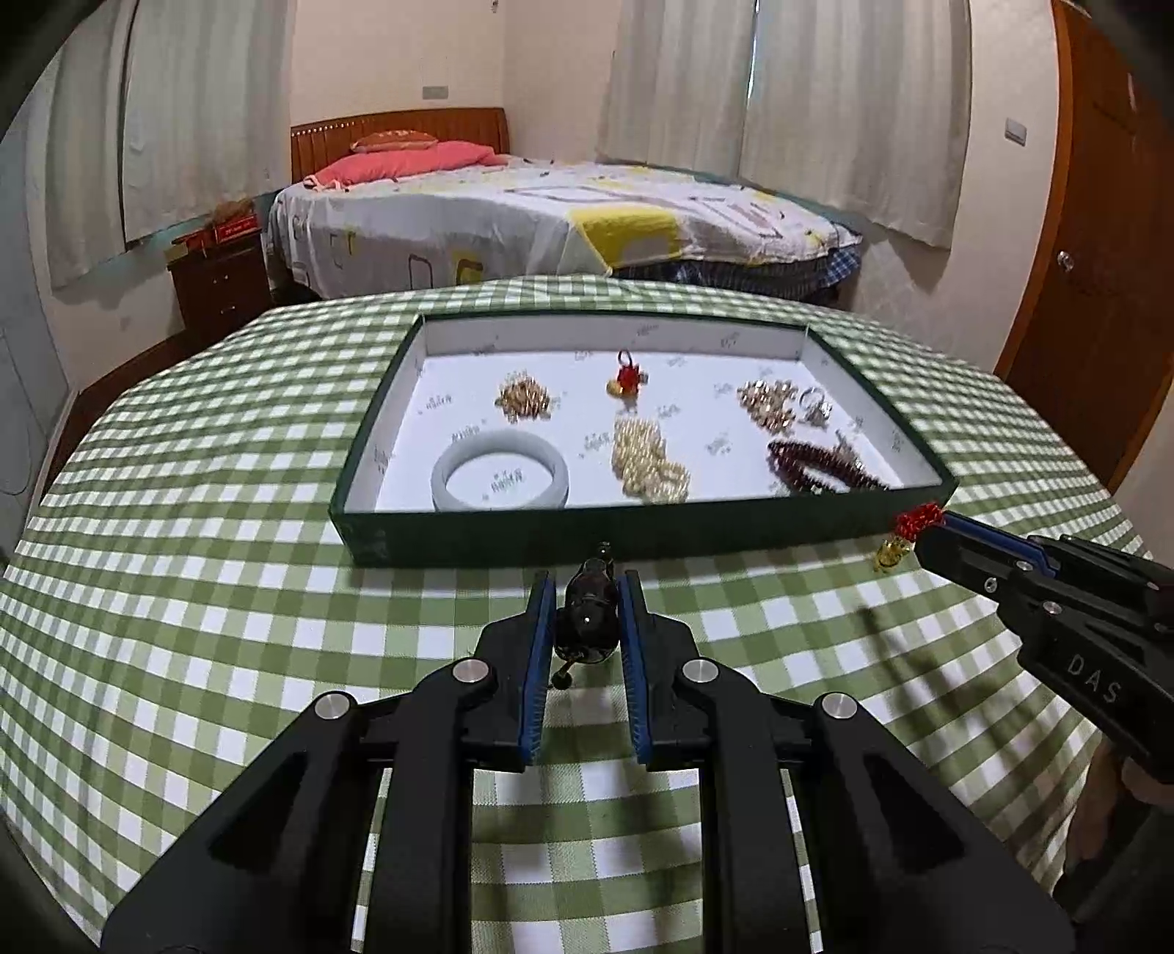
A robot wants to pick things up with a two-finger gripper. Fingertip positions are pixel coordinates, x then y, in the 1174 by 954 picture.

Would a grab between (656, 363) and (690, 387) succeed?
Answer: No

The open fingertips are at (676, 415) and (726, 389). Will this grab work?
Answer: No

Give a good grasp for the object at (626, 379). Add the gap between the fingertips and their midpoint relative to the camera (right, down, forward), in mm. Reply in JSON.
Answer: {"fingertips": [[605, 375], [645, 400]], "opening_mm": 39, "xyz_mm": [25, -59, 305]}

